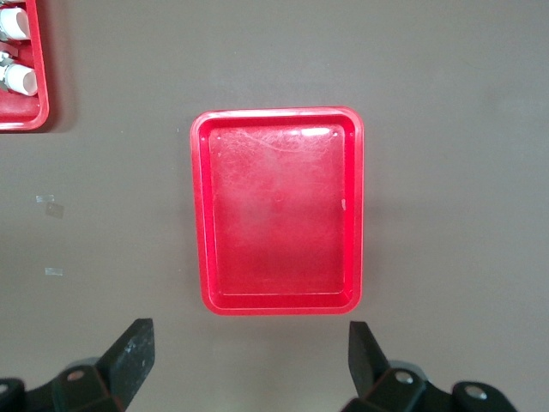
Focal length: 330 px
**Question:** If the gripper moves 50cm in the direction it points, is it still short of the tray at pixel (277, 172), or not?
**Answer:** nope

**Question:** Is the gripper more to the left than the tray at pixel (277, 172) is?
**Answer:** yep

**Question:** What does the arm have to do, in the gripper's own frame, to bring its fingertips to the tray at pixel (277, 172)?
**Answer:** right 1.6cm, up 7.3cm, forward 39.2cm

